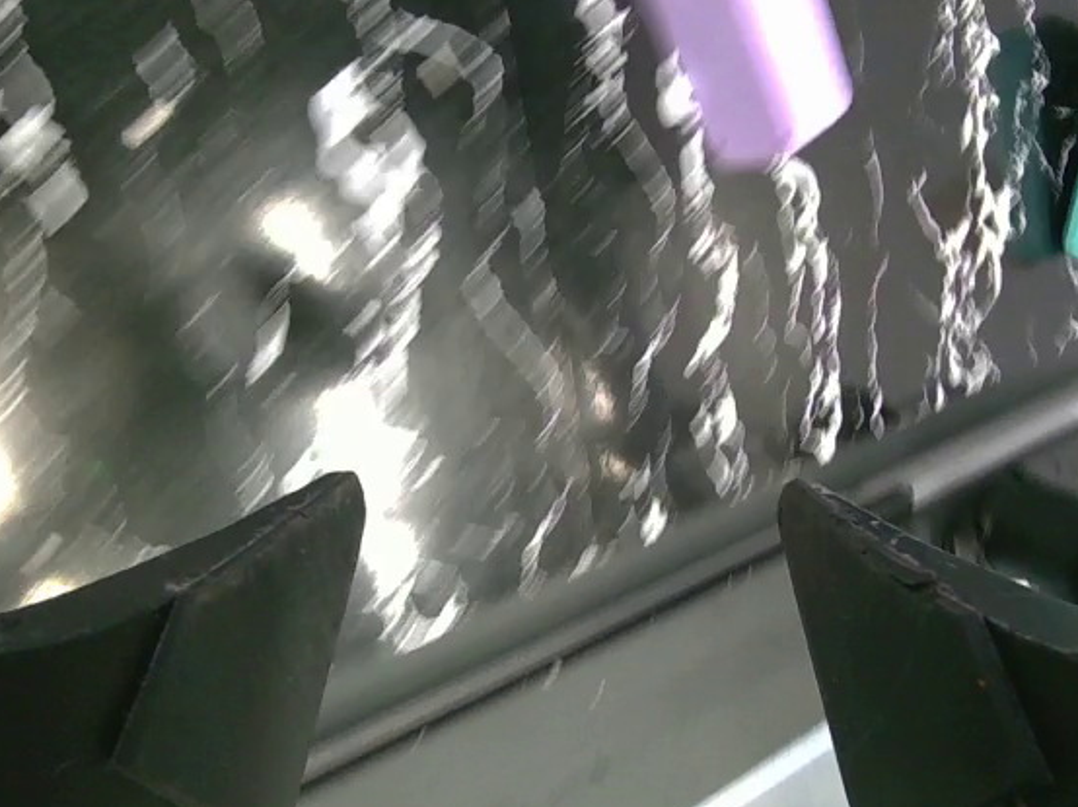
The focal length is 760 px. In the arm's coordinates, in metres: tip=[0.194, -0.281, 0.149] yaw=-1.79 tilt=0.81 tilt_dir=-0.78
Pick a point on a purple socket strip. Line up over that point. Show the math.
Purple socket strip: at (732, 0)
Spot straight below the gripper: (384, 390)
Gap right in the picture ≈ 0.115 m
Gap up in the picture ≈ 0.135 m
Picture right, in the arm's axes = (cos(yaw), sin(yaw)) = (cos(-1.79), sin(-1.79)) = (-0.217, -0.976)
Picture up, in the arm's axes = (-sin(yaw), cos(yaw)) = (0.976, -0.217)
Move = gap right × picture right + gap up × picture up = 0.115 × (-0.217, -0.976) + 0.135 × (0.976, -0.217) = (0.107, -0.142) m
Goal = tip + move = (0.194, -0.281) + (0.107, -0.142) = (0.301, -0.423) m
Length of the move = √(0.107² + (-0.142)²) = 0.178 m
Lined up before moving (within 0.02 m)? 0.178 ≥ 0.02, so no
